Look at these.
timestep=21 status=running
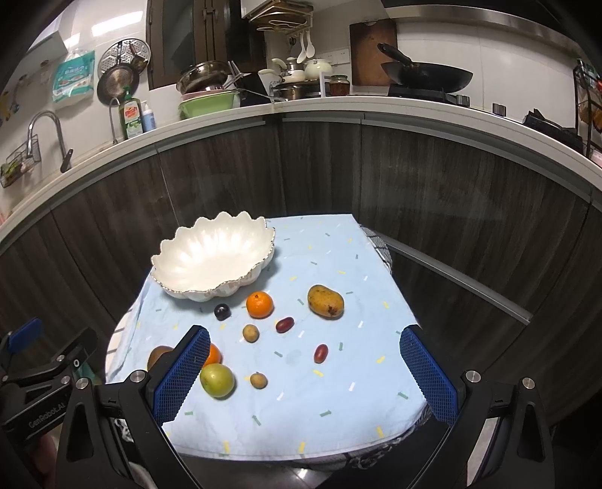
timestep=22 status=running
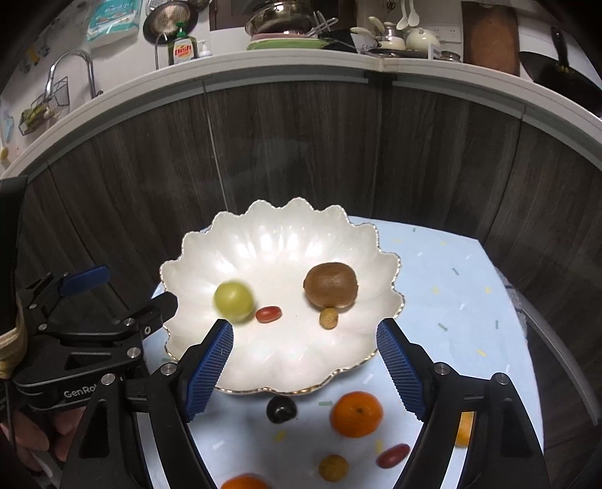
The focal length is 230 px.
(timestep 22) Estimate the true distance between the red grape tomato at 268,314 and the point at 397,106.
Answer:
56.5 cm
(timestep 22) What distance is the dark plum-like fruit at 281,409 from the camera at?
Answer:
18.0 cm
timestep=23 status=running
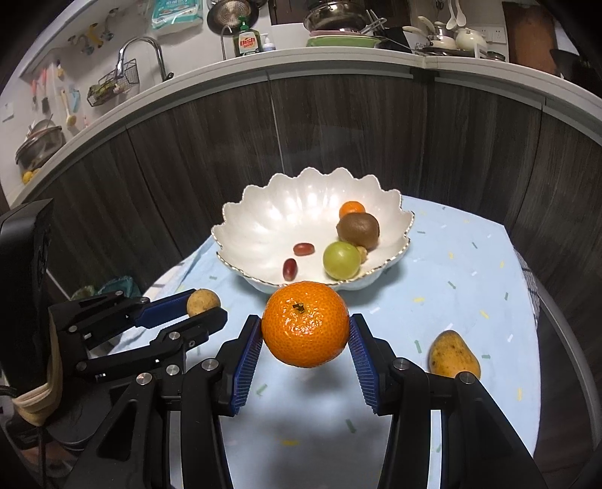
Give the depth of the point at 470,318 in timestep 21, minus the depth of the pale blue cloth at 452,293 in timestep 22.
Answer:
21.3 cm
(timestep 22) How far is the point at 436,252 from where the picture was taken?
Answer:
35.3 cm
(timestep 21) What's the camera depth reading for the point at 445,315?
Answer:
57.1 cm
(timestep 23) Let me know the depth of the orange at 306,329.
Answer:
9.9 cm
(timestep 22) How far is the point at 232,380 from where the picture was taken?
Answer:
18.2 cm
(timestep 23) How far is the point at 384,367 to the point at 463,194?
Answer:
60.2 cm
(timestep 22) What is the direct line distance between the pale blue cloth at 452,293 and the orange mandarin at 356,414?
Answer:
22.6 cm
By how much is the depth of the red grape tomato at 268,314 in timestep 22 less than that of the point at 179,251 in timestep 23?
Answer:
43.9 cm
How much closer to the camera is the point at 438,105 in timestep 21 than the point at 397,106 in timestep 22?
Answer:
14.0 cm
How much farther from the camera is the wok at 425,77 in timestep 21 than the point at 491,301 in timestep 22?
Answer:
19.1 cm
